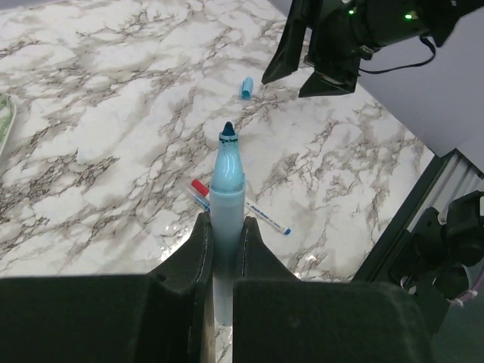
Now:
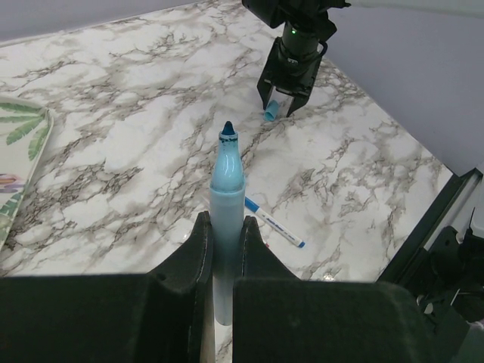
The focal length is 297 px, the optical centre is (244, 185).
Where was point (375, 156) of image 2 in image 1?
[359, 139]
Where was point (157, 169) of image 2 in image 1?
[135, 159]
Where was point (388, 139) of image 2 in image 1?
[372, 121]
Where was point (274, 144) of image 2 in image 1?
[257, 129]
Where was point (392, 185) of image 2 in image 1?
[376, 168]
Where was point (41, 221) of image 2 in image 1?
[8, 219]
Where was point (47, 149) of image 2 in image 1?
[11, 139]
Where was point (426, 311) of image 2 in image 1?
[409, 292]
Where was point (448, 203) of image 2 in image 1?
[430, 184]
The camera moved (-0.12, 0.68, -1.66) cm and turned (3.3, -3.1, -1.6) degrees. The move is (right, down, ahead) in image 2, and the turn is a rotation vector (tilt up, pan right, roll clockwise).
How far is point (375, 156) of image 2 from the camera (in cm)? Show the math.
In image 1: (359, 139)
Lens distortion: small
Without the rotation = (359, 139) rotated by (-3.3, 3.1, 1.6) degrees = (378, 159)
Shift in x = 378 - 375 = 3 px, too small to triangulate
Depth by eye ≈ 62.4 cm
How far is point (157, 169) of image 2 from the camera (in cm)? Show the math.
In image 1: (135, 159)
Lens distortion: small
Without the rotation = (135, 159) rotated by (-3.3, 3.1, 1.6) degrees = (154, 174)
Shift in y = 174 - 169 = 5 px, too small to triangulate
Depth by eye ≈ 47.0 cm
